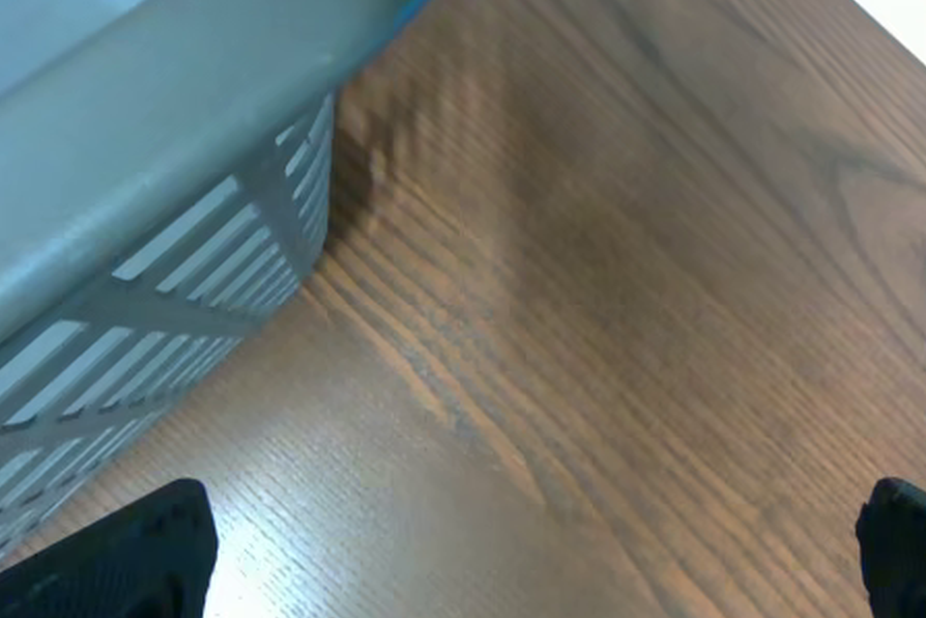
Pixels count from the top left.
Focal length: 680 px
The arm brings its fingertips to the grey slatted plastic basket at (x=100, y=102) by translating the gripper 0.051 m to the left, 0.056 m up and 0.011 m forward.
